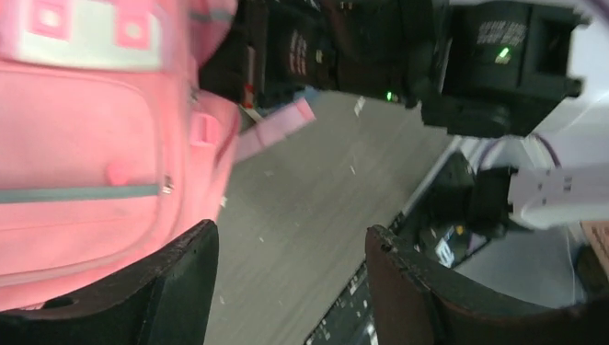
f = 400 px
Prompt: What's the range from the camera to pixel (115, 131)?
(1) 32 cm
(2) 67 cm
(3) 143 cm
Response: (1) 32 cm

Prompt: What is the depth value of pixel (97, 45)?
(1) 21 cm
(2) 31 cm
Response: (2) 31 cm

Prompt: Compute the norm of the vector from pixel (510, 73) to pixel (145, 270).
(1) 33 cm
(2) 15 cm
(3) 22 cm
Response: (3) 22 cm

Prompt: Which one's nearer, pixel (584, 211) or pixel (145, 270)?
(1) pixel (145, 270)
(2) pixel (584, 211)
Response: (1) pixel (145, 270)

